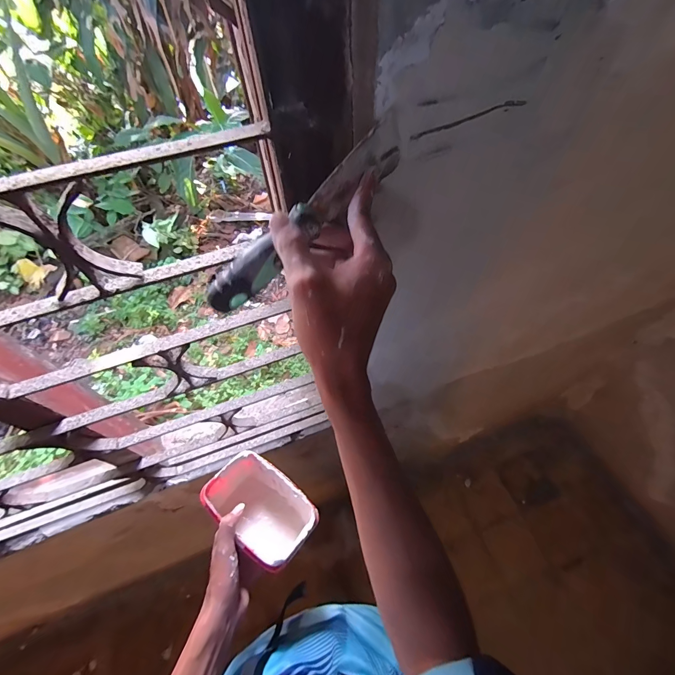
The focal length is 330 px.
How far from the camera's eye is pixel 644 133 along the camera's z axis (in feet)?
1.239

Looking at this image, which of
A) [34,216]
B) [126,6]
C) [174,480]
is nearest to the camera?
[34,216]

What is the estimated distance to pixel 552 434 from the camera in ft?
5.013

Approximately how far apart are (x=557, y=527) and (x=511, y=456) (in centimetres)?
32.3

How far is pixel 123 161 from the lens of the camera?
0.235 metres

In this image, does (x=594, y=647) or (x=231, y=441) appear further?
(x=594, y=647)

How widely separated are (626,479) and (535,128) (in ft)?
5.507

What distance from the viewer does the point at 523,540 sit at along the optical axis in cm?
142.0

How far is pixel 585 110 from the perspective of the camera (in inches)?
12.38

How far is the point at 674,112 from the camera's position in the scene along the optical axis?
368 mm

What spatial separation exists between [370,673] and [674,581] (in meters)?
1.572

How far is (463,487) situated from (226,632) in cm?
134.5

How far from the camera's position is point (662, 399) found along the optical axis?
46.05 inches

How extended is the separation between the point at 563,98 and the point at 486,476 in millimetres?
1551

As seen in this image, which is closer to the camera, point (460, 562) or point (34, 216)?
point (34, 216)

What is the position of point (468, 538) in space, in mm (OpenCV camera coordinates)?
(583, 897, 1456)

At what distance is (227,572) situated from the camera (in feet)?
1.363

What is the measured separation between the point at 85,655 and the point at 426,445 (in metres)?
1.473

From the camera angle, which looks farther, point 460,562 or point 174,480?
point 460,562

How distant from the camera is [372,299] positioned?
0.779 ft

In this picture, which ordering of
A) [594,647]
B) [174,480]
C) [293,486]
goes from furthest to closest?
1. [594,647]
2. [174,480]
3. [293,486]

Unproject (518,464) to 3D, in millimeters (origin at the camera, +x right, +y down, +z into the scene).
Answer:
(827, 581, 1499)

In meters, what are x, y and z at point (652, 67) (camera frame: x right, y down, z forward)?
(0.291, -0.249, 0.310)
